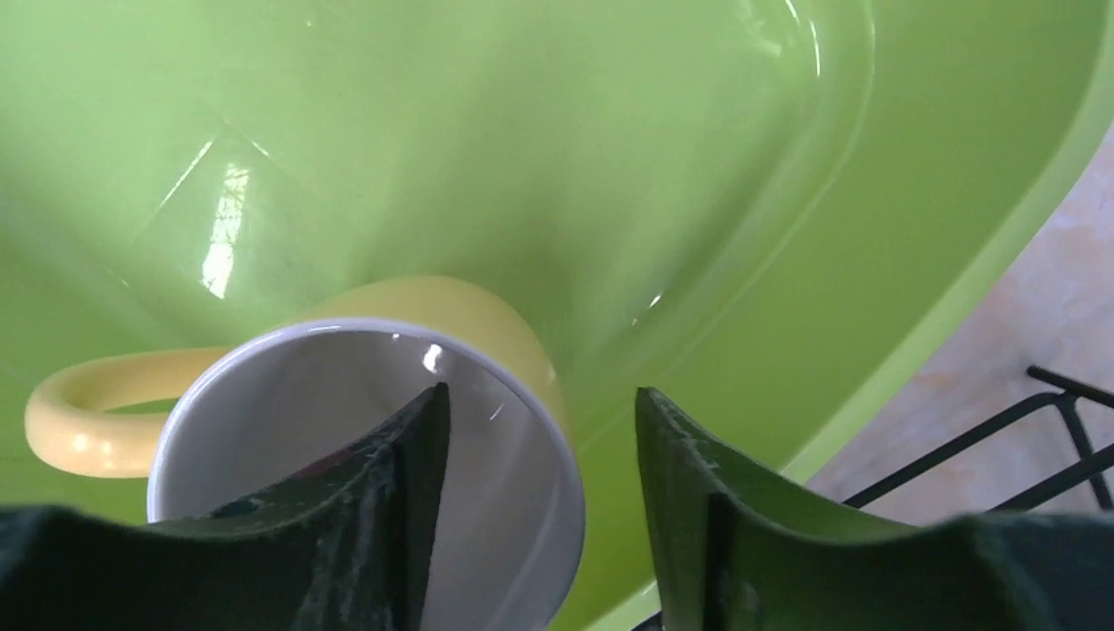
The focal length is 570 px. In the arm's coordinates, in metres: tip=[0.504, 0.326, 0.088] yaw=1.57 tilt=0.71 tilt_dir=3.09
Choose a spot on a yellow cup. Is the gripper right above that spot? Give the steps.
Yellow cup: pixel (260, 420)
Going straight down, the gripper lands at: (542, 397)
Error right in the picture ≈ -0.065 m
Error up in the picture ≈ 0.000 m
Picture right, in the arm's axes = (cos(yaw), sin(yaw)) = (cos(1.57), sin(1.57)) = (0.001, 1.000)
Picture up, in the arm's axes = (-sin(yaw), cos(yaw)) = (-1.000, 0.001)
Move = error right · picture right + error up · picture up = -0.065 · (0.001, 1.000) + 0.000 · (-1.000, 0.001) = (0.000, -0.065) m
Target = tip + move = (0.504, 0.326) + (0.000, -0.065) = (0.504, 0.261) m
Length of the move = √(0.000² + (-0.065)²) = 0.065 m
Lined up (within 0.02 m)? 0.065 ≥ 0.02, so no
